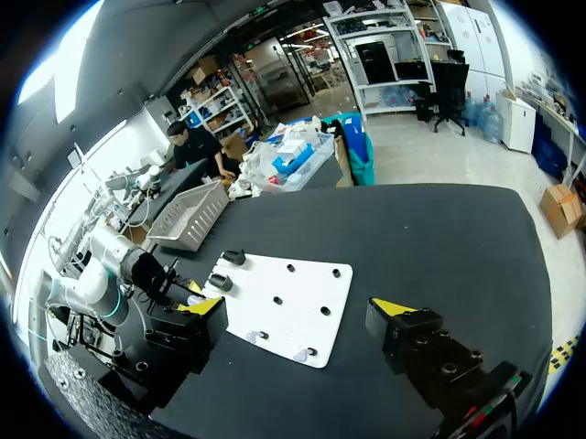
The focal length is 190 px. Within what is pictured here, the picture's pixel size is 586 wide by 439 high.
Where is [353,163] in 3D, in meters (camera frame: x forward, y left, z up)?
(1.234, -0.389, 0.458)

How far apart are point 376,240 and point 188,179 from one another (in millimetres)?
1460

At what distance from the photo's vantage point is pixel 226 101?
9.558ft

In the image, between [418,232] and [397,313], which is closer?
[397,313]

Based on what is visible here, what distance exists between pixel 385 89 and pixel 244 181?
2649 millimetres

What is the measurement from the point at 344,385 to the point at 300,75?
18.464 ft

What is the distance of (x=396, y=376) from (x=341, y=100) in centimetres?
452.6

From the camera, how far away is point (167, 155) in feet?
10.448

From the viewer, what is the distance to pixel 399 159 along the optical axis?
1.616 meters

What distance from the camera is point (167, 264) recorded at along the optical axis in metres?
0.538

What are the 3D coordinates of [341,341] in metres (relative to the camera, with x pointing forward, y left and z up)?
(0.221, -0.059, -0.149)

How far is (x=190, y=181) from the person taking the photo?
1.332m

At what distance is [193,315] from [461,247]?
1.106ft

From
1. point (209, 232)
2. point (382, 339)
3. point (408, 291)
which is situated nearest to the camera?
point (382, 339)

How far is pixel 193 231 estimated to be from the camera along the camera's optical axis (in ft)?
1.623

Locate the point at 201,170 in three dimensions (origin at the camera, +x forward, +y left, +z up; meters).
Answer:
(1.425, 0.797, 0.496)

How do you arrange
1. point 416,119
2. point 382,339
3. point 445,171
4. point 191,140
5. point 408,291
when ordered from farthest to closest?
point 416,119 > point 191,140 > point 445,171 > point 408,291 > point 382,339

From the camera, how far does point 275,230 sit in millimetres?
421

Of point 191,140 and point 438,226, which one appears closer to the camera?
point 438,226

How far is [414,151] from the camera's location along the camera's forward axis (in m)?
1.610

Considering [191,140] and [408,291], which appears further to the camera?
[191,140]

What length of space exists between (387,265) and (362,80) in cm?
298.6

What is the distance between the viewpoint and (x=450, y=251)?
22.7cm
